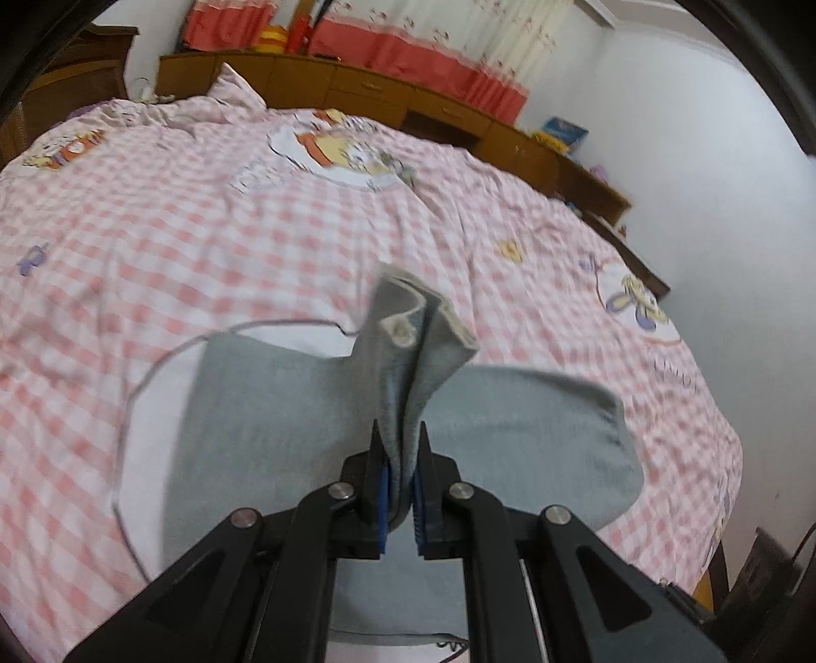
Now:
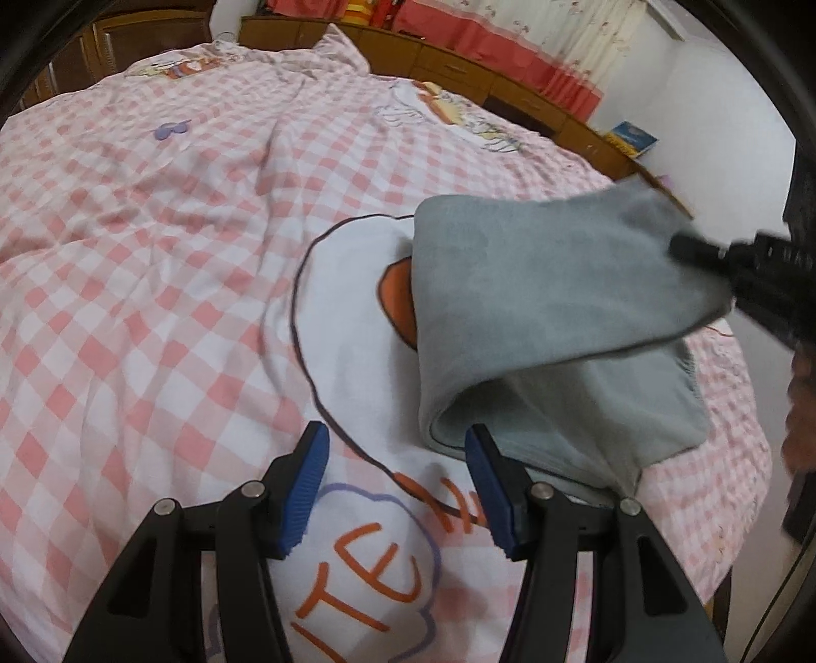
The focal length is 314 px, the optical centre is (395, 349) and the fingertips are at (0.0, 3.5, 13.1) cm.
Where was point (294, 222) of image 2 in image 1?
[111, 380]
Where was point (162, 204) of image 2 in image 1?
[32, 354]
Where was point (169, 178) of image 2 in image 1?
[30, 328]
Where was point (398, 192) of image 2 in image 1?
[229, 296]
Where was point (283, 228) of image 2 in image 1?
[104, 388]
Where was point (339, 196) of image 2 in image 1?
[163, 323]
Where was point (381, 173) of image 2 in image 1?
[214, 274]
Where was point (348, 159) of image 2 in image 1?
[177, 268]
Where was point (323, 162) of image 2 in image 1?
[151, 280]
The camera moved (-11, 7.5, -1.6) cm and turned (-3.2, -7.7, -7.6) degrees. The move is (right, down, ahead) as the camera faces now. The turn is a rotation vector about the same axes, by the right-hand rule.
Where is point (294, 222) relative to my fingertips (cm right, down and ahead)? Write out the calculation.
In image 1: (111, 380)
Lens distortion: too large to triangulate
Depth ≈ 19.7 cm
Right of the camera ≈ -7.0 cm
Down from the camera ≈ -8.8 cm
Offset = (right, down, depth) - fingertips = (-7.0, -8.8, 19.7) - (0.0, 3.5, 13.1) = (-7.0, -12.3, 6.6) cm
Would closing now pinch that exact spot? no
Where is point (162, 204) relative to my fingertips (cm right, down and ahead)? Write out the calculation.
In image 1: (32, 354)
Lens distortion: too large to triangulate
Depth ≈ 18.3 cm
Right of the camera ≈ -19.0 cm
Down from the camera ≈ -11.8 cm
Offset = (right, down, depth) - fingertips = (-19.0, -11.8, 18.3) - (0.0, 3.5, 13.1) = (-19.0, -15.3, 5.2) cm
Would closing now pinch that exact spot? no
